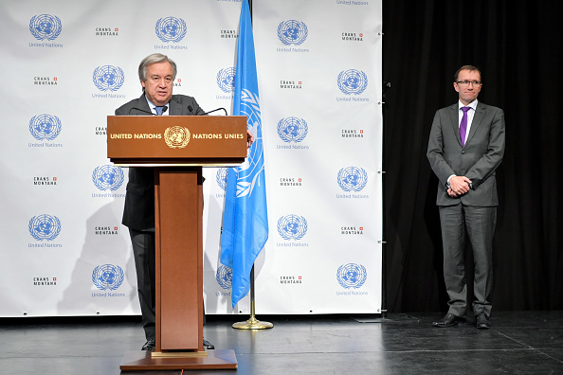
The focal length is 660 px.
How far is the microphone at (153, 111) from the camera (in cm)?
388.4
